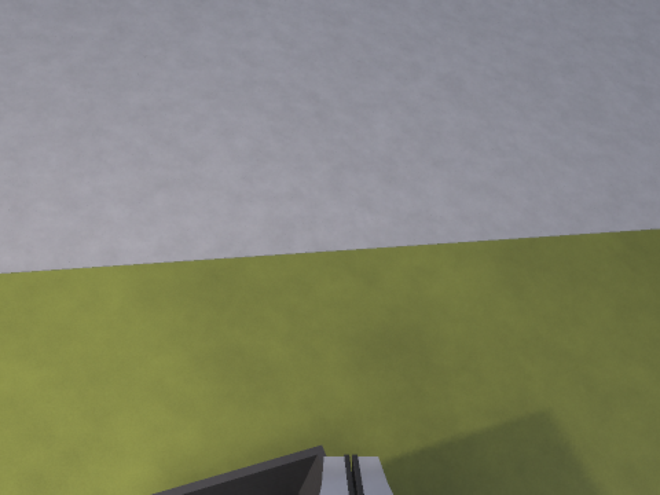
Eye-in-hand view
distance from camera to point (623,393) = 0.46 meters
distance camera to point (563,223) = 2.01 meters
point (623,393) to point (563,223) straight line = 1.62 meters
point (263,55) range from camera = 2.20 meters
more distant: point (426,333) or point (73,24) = Point (73,24)
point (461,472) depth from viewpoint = 0.40 meters
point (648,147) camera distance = 2.35 meters
